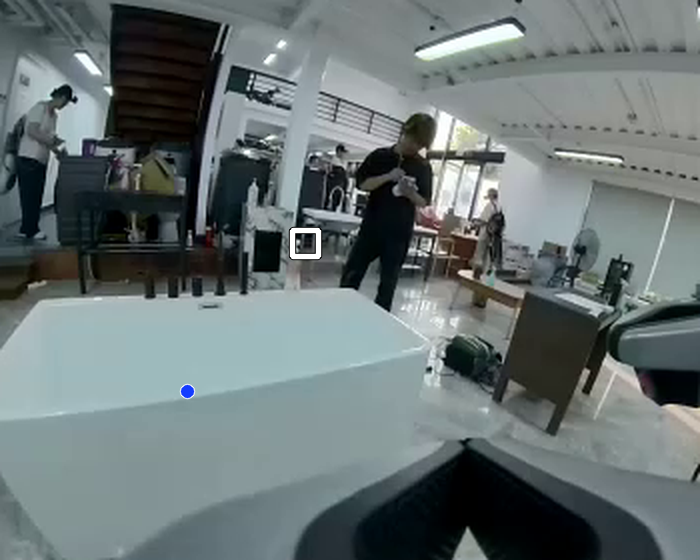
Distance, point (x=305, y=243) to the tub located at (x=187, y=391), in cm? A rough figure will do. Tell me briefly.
Just about 335 cm.
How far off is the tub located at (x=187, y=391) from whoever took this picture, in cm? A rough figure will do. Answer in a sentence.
I'd estimate 77 cm.
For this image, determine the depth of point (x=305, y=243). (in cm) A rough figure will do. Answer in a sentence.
I'd estimate 404 cm.
